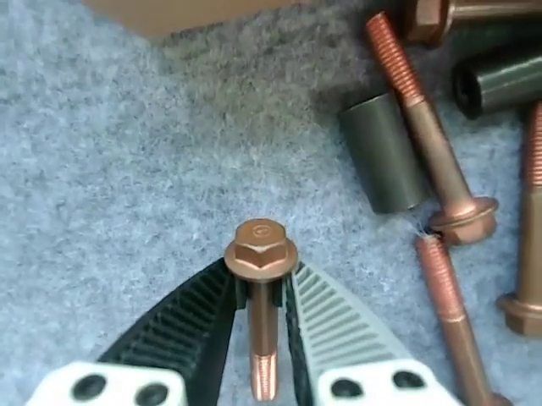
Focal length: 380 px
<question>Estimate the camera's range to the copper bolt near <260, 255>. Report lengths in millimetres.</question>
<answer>approx. 101mm</answer>
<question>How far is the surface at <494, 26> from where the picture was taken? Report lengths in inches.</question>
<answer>approx. 4.5in</answer>
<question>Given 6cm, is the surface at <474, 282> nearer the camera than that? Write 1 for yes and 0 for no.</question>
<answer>0</answer>
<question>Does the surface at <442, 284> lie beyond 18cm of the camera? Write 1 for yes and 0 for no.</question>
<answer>0</answer>
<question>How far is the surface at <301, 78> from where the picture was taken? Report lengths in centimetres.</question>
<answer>approx. 12.1cm</answer>
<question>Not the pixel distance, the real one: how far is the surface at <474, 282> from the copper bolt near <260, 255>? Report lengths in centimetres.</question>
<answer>approx. 7.8cm</answer>
